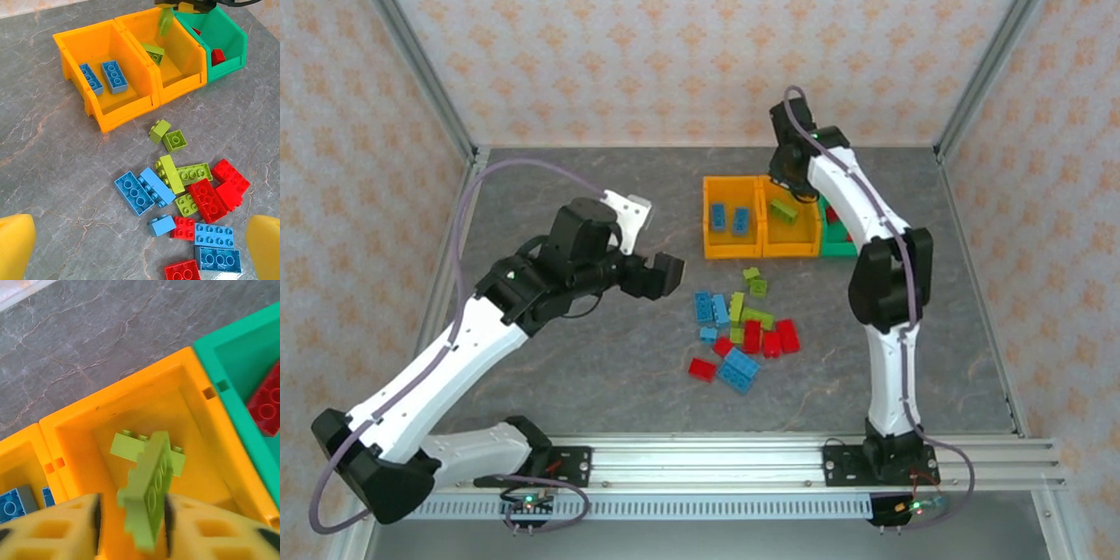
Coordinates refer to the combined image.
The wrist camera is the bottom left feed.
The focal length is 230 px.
What's the straight distance from the green bin located at <240, 425> over to pixel <151, 417>?

roughly 3.9 inches

Give me the range from the camera to the green bin located at <240, 425>.

roughly 5.7 inches

Please determine whether pixel <263, 393> is closer to the camera than pixel <32, 364>. (Y/N)

Y

Pixel <260, 302> — depth?

roughly 8.8 inches

For the log: distance between pixel <32, 364> and pixel <104, 475>?

roughly 5.9 inches

Compared with pixel <246, 493>, is pixel <151, 417> closer to the camera? (Y/N)

N

Estimate the true distance between pixel <162, 415> and pixel <246, 493>.

roughly 4.1 inches

What's the distance from my viewpoint to pixel <104, 475>?

roughly 8.3 inches

